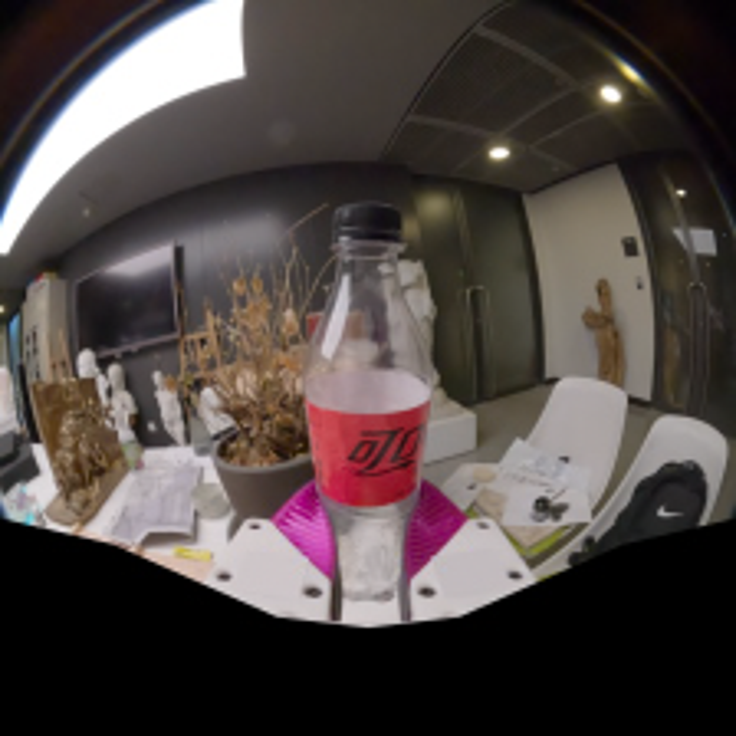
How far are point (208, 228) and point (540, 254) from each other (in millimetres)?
3870

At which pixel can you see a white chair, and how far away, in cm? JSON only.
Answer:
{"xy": [593, 428], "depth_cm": 76.8}

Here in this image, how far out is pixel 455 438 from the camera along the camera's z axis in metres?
2.03

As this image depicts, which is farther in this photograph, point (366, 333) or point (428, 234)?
point (428, 234)

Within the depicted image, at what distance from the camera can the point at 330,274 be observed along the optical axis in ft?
7.89

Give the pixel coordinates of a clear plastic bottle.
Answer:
[369, 395]

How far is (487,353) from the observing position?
3.11 meters

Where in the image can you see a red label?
(369,435)

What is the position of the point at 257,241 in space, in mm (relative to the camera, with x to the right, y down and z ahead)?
(-974, -1088, 2199)

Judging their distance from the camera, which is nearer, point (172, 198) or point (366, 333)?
point (366, 333)

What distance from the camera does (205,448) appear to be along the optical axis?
834 millimetres

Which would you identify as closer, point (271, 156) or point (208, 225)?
point (271, 156)

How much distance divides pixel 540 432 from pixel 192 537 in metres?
1.23

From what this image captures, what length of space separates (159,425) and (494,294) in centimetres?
384.1

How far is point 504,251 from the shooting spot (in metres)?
3.01

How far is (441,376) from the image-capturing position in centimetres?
302.4

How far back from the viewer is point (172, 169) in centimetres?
148.9

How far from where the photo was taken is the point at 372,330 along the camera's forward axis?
0.295ft

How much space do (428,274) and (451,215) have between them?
2.600 ft

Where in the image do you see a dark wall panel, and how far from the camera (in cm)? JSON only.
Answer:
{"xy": [198, 264], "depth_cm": 209.5}

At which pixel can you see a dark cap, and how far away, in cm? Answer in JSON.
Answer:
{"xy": [369, 225], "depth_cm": 8.7}

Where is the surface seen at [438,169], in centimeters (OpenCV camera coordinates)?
(75.2, -215.4, 252.2)
